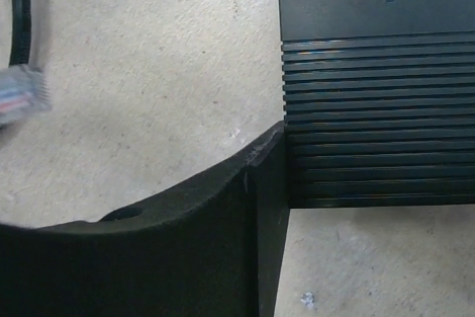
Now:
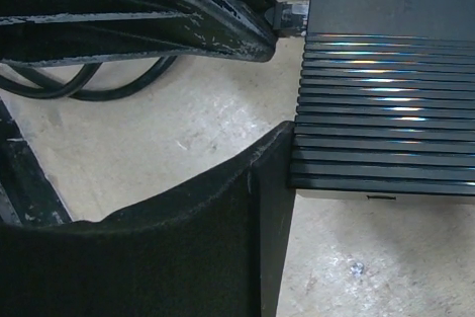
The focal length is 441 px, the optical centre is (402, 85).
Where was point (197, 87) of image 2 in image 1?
[61, 170]
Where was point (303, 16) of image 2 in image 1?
moved
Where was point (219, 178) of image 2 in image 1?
on the gripper
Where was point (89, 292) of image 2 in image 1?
on the gripper
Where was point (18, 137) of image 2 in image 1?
out of view
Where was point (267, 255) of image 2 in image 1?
on the gripper
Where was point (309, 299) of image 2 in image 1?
out of view
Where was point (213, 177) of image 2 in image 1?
on the gripper
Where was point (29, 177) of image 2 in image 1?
out of view
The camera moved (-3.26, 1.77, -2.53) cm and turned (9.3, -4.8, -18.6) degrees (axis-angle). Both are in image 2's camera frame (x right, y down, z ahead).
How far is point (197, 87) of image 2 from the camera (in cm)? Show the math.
Same point in image 1: (61, 170)
Lens distortion: too large to triangulate
Depth by eye ≈ 20.2 cm
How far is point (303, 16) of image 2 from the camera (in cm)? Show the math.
Same point in image 1: it moved, so can't triangulate
Depth by eye ≈ 15.8 cm
